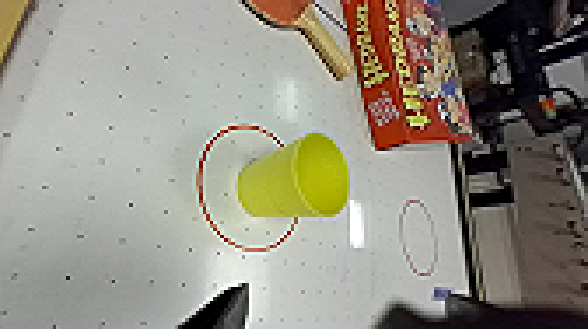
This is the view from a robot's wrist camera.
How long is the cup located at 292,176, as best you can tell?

9.8 cm

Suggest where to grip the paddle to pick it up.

by its wooden handle

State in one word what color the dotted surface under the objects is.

white

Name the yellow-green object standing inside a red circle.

a plastic cup

